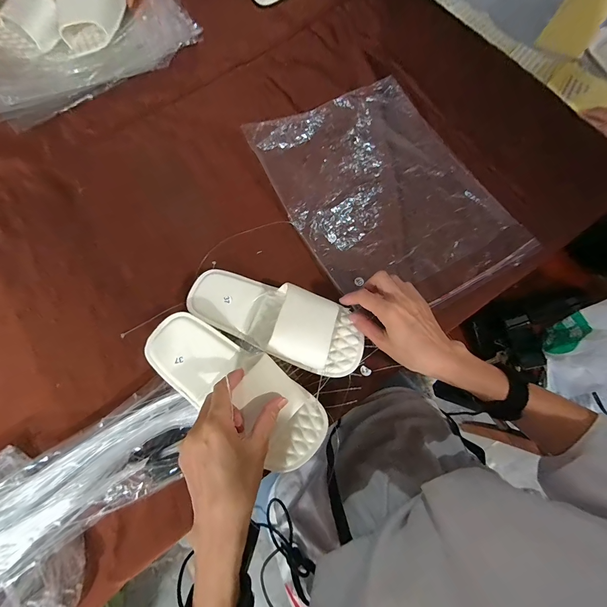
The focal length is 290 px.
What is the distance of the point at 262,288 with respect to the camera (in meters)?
0.402

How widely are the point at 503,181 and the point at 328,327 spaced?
64.2cm

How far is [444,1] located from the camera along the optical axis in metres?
0.740

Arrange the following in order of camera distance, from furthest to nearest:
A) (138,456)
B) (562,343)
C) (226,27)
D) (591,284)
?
(591,284) → (562,343) → (226,27) → (138,456)

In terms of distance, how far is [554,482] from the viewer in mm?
322

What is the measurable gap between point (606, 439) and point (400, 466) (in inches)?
9.43

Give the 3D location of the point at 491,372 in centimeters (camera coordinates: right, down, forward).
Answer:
(20.4, 7.5, 31.5)

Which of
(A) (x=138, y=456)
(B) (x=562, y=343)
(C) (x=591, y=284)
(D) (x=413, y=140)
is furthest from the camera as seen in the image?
(C) (x=591, y=284)

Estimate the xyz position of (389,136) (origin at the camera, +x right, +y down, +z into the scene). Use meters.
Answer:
(0.144, -0.281, 0.487)

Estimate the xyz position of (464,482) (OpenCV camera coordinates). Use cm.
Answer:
(17.6, 19.5, 31.7)

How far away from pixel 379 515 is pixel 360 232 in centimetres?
39.3

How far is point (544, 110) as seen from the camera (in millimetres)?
561

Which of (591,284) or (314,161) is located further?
(591,284)

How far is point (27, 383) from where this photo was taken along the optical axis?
0.384 m

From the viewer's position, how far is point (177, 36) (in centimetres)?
53.1

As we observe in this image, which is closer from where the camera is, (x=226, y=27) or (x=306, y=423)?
(x=306, y=423)

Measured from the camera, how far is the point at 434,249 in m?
0.431

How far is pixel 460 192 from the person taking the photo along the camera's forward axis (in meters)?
0.452

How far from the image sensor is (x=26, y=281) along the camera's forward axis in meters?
0.418

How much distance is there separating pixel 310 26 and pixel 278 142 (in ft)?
1.029

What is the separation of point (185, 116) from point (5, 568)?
0.617 m

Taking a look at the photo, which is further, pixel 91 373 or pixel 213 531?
pixel 91 373

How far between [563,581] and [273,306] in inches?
13.75
